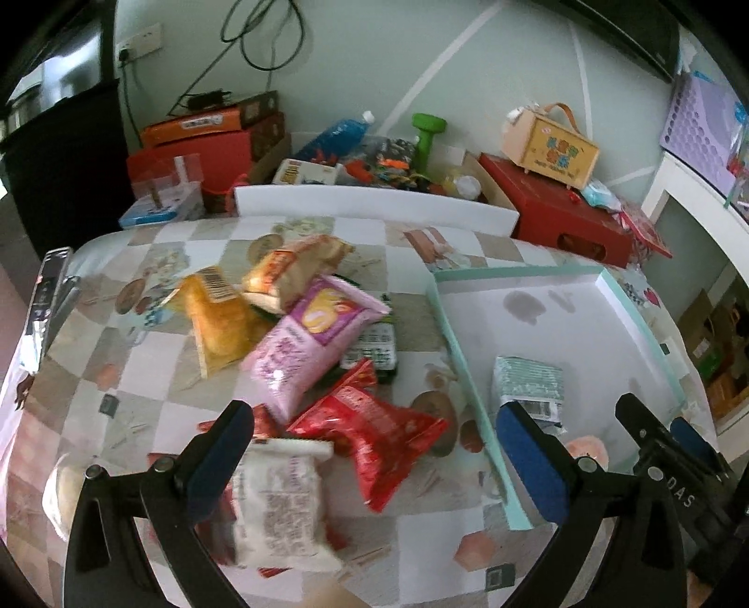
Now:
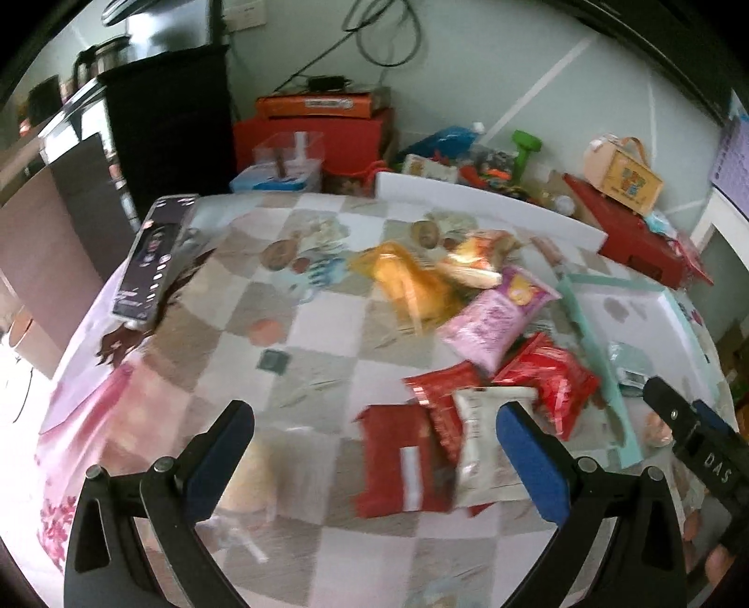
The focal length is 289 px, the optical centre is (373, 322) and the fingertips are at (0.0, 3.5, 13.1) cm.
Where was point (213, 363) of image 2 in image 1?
[73, 408]
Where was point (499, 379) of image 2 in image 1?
[293, 427]
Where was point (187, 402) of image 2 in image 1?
[58, 442]
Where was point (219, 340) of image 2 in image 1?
[77, 387]
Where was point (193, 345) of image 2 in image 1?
[59, 393]
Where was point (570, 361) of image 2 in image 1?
[374, 408]
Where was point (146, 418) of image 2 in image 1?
[33, 455]
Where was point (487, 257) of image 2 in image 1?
[272, 278]
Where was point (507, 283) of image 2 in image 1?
[305, 304]
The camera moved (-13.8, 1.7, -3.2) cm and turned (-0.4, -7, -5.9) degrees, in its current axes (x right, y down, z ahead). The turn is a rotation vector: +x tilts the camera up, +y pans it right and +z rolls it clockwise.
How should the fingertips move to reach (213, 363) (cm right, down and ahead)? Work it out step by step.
Match in image 1: (73, 408)
Lens distortion: too large to triangulate
Depth ~ 21.5 cm
Right of the camera ~ -13.4 cm
Down from the camera ~ 3.5 cm
Offset = (right, down, depth) - fingertips = (-13.4, 3.5, 21.5) - (0.0, 3.5, 13.1) = (-13.4, 0.0, 8.4) cm
Would the fingertips close on that exact spot? no
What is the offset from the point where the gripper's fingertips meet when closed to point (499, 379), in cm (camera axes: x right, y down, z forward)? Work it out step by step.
Match in image 1: (293, 427)
Lens distortion: too large to triangulate
Depth ~ 21.2 cm
Right of the camera ~ 10.1 cm
Down from the camera ~ 4.6 cm
Offset = (right, down, depth) - fingertips = (10.1, 4.6, 21.2) - (0.0, 3.5, 13.1) = (10.1, 1.1, 8.1) cm
Would the fingertips close on that exact spot? no
